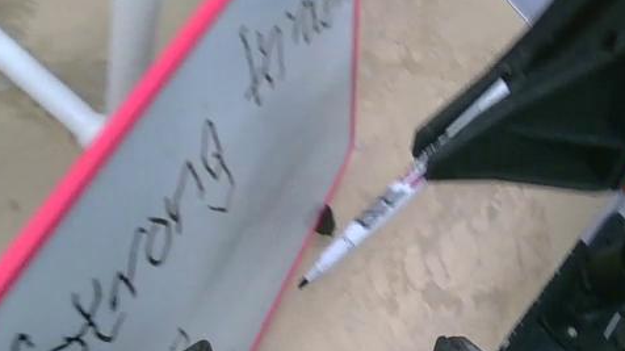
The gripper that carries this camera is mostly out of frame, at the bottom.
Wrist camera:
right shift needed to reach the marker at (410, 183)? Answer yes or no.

yes

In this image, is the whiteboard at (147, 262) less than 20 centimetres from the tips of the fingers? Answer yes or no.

yes

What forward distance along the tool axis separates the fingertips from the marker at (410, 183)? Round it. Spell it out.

ten centimetres

